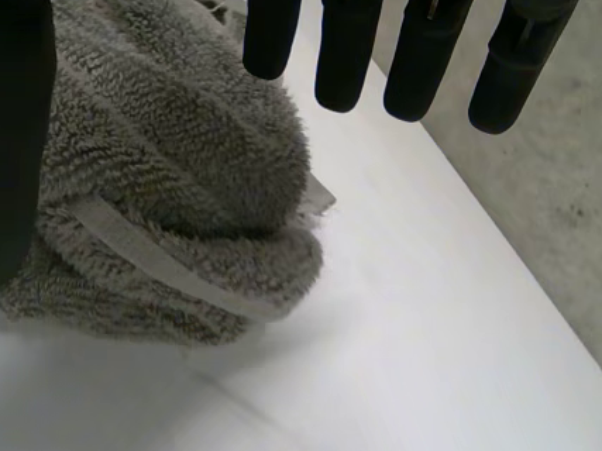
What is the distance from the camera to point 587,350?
2.005ft

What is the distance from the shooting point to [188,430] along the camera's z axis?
0.641 feet

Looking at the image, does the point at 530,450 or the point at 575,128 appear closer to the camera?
the point at 530,450

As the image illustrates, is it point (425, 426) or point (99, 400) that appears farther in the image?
point (425, 426)

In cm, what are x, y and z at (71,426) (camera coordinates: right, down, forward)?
(-7.2, 6.3, 16.6)

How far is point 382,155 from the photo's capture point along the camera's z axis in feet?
1.716

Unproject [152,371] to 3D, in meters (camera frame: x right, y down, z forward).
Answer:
(-0.055, 0.054, 0.200)

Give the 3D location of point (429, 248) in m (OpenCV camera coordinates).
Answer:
(0.104, 0.019, 0.462)

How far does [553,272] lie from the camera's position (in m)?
0.630

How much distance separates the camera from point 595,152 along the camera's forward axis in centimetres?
60.3

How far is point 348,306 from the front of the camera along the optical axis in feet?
1.050

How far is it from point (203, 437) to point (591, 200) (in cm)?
54.2

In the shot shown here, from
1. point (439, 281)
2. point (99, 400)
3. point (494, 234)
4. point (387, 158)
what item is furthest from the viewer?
point (494, 234)

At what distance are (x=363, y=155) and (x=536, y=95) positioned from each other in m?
0.264

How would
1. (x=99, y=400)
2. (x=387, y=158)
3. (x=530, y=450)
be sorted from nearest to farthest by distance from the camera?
(x=99, y=400)
(x=530, y=450)
(x=387, y=158)

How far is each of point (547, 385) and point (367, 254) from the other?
21.3cm

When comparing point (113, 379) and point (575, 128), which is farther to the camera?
point (575, 128)

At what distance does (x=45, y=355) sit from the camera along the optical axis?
0.174 m

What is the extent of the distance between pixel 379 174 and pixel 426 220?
6.0cm

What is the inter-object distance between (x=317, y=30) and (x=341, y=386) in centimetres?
46.9

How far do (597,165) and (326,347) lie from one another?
45.2 centimetres

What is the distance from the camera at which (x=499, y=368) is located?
1.358 ft

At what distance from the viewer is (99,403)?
177mm
